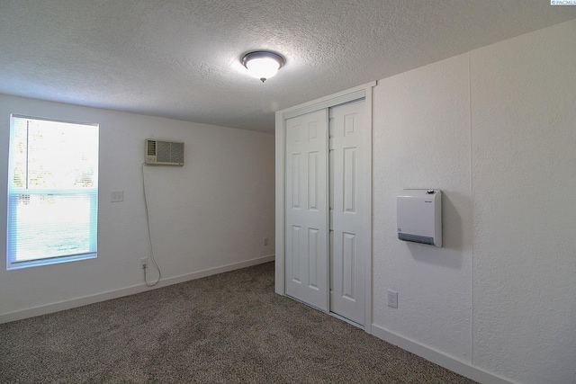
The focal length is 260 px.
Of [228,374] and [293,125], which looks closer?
[228,374]

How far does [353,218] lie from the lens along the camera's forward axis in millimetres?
2498

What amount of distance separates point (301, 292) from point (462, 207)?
6.17 feet

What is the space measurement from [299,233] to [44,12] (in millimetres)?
2562

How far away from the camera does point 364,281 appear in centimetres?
239

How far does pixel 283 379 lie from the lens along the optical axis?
1789 millimetres

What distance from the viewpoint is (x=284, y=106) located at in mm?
3004

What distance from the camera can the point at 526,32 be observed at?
5.08 ft

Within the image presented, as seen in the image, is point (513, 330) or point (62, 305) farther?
point (62, 305)

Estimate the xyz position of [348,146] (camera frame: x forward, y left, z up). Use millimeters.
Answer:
(2521, -580, 438)

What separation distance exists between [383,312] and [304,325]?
2.41 ft

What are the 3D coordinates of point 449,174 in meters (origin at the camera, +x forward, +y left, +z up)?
(1.87, -1.14, 0.13)

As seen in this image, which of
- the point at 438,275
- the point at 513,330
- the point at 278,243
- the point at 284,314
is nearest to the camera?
the point at 513,330

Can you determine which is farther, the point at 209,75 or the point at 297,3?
the point at 209,75

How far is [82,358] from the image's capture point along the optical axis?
6.59ft

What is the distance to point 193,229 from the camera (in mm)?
3752

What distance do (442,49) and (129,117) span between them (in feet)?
10.8

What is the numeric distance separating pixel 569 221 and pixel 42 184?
433 centimetres

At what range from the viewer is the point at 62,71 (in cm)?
202

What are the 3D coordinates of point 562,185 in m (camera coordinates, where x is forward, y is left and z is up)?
(1.46, -1.52, 0.03)

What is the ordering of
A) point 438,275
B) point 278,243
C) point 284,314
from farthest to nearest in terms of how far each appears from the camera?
point 278,243
point 284,314
point 438,275

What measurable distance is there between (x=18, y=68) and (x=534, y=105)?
11.5 ft

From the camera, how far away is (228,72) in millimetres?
2057
